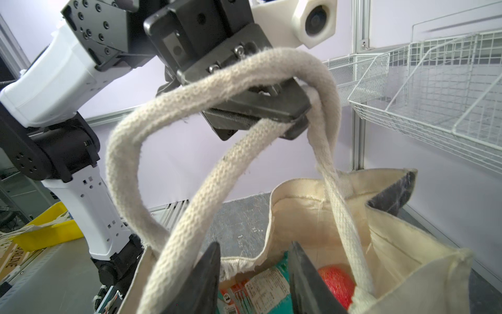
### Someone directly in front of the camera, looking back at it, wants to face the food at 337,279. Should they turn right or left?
left

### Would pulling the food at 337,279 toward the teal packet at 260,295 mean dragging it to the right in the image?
no

